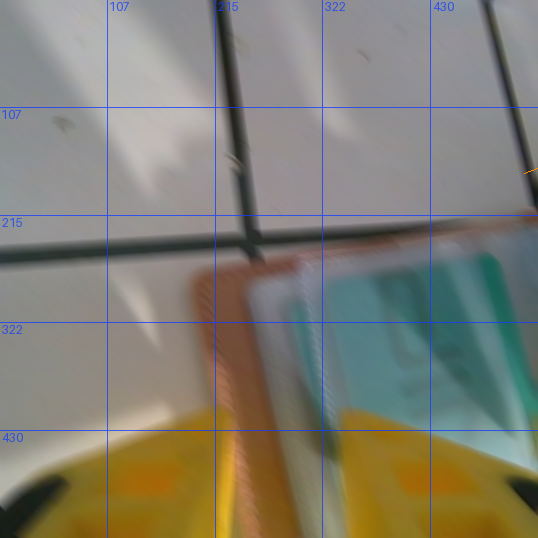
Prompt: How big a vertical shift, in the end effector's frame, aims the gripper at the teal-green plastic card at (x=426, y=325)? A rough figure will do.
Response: Up: 1 cm.

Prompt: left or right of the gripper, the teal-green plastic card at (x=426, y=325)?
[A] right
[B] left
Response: [A]

